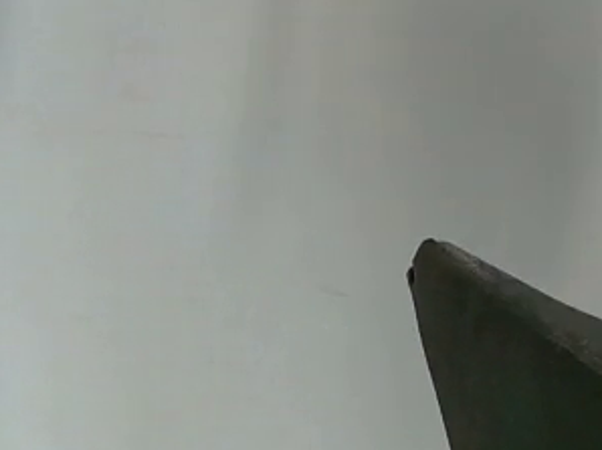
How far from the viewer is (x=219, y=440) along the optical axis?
0.41 metres

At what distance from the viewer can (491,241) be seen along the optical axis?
1.137ft

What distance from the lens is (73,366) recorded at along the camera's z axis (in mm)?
453

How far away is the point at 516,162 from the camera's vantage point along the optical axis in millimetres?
342

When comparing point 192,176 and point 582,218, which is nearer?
point 582,218

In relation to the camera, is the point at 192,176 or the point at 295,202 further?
the point at 192,176

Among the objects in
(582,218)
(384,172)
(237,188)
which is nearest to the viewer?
(582,218)

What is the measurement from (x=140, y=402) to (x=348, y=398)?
123 millimetres

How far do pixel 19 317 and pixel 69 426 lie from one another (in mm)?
74

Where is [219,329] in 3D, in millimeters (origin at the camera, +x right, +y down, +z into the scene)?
(-43, 54, 408)

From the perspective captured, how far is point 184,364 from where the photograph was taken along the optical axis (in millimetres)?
418

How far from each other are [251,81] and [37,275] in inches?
7.19

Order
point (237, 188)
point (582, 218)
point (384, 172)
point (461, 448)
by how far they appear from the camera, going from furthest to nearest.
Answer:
1. point (237, 188)
2. point (384, 172)
3. point (582, 218)
4. point (461, 448)

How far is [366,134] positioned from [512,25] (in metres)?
0.08

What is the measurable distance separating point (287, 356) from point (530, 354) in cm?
29.2

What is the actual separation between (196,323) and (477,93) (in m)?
0.18

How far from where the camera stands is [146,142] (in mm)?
427

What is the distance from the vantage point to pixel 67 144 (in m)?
0.45

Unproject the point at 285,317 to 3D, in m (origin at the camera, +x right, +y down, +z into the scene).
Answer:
(-0.008, 0.045, 0.391)

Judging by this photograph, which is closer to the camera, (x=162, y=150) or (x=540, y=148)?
(x=540, y=148)

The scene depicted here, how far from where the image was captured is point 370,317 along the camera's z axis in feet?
1.22

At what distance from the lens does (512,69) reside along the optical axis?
341 mm

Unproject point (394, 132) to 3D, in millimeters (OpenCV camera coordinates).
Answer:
(41, -42, 364)
